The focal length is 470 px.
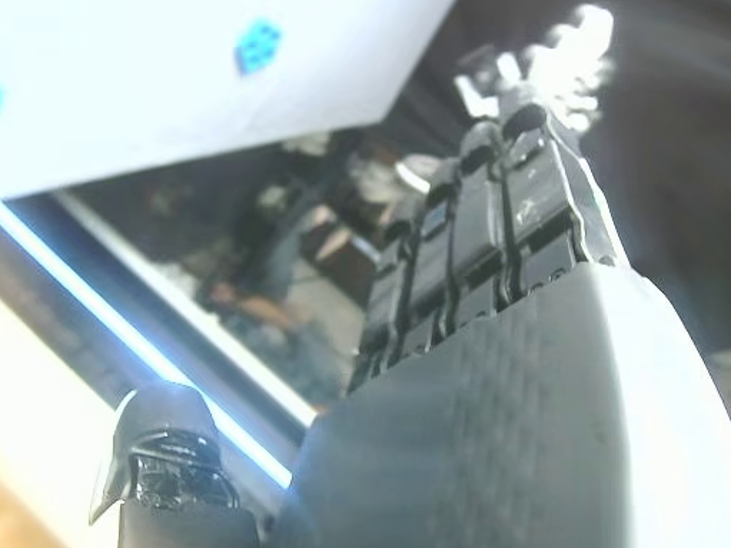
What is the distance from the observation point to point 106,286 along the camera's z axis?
0.58 metres

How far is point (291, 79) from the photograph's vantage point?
53.3 centimetres

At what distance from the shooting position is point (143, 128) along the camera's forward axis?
41.5 centimetres

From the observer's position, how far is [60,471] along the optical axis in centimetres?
48.4

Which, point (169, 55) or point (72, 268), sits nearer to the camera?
point (169, 55)

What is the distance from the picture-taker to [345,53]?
0.59 metres

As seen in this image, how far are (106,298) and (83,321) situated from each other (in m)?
0.04

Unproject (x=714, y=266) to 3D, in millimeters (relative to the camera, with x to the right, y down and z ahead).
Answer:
(717, -15, 904)

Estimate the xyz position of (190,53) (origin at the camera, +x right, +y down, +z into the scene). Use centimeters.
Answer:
(-14.2, -18.1, 40.1)

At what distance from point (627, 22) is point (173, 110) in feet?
2.43

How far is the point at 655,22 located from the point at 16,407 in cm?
103.4

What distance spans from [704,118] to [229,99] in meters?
0.81

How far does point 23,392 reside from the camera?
0.51 m

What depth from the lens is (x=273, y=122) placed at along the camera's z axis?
56.3cm

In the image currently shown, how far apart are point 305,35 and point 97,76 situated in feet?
0.74

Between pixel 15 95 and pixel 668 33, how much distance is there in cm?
89.8

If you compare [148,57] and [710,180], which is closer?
[148,57]

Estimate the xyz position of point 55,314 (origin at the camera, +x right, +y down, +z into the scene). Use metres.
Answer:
(-0.336, 0.044, 0.545)

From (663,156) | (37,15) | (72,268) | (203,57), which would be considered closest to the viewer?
(37,15)

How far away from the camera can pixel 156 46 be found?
0.37 metres

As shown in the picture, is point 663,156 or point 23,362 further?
point 663,156

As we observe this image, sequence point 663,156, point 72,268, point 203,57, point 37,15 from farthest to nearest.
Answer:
point 663,156 > point 72,268 > point 203,57 > point 37,15

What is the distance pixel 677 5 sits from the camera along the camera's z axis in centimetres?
72.4
